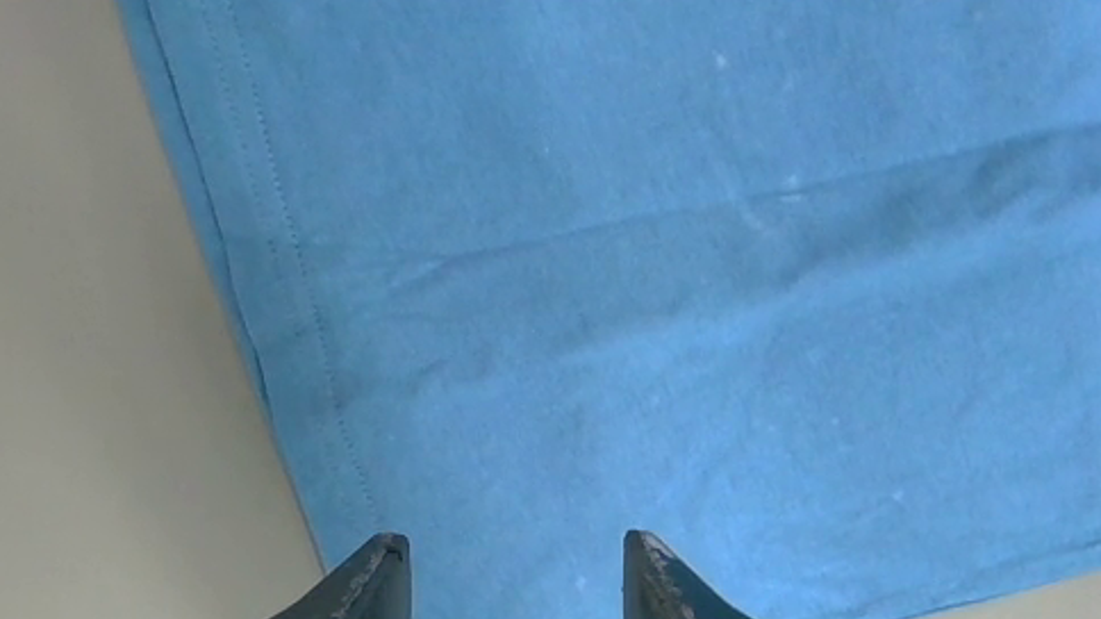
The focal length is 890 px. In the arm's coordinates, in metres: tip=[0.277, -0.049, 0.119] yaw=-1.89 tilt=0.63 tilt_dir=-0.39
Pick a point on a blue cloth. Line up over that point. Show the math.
Blue cloth: pixel (772, 228)
Where the gripper would land: (498, 419)
Error right in the picture ≈ 0.074 m
Error up in the picture ≈ 0.052 m
Picture right, in the arm's axes = (cos(yaw), sin(yaw)) = (cos(-1.89), sin(-1.89)) = (-0.314, -0.949)
Picture up, in the arm's axes = (-sin(yaw), cos(yaw)) = (0.949, -0.314)
Move = error right * picture right + error up * picture up = 0.074 * (-0.314, -0.949) + 0.052 * (0.949, -0.314) = (0.026, -0.087) m
Goal = tip + move = (0.277, -0.049) + (0.026, -0.087) = (0.303, -0.136) m
Distance to move = sqrt(0.026^2 + (-0.087)^2) = 0.091 m
Already lined up (within 0.02 m)? 0.091 >= 0.02, so no
